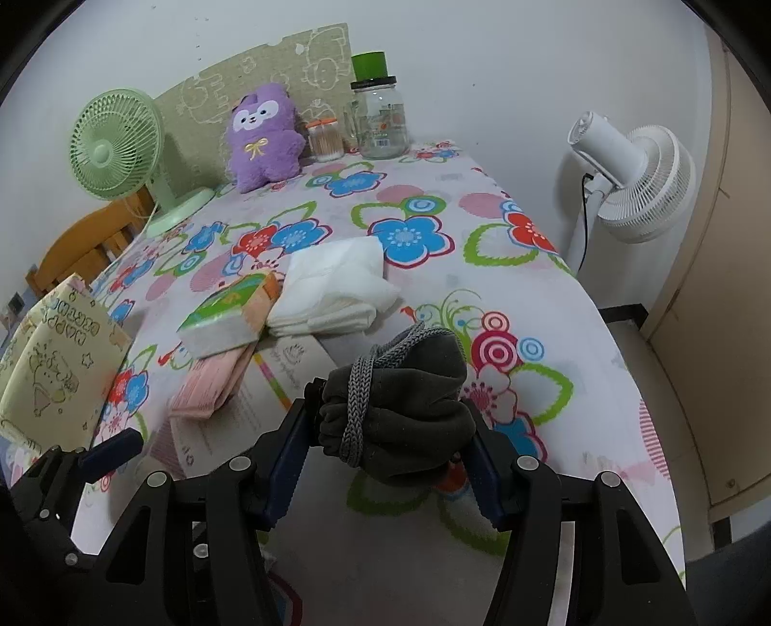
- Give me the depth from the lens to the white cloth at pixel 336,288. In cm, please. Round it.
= 17
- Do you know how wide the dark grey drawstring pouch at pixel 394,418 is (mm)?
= 48
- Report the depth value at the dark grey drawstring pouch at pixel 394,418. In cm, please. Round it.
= 9
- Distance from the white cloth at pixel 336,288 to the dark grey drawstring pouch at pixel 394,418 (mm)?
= 95
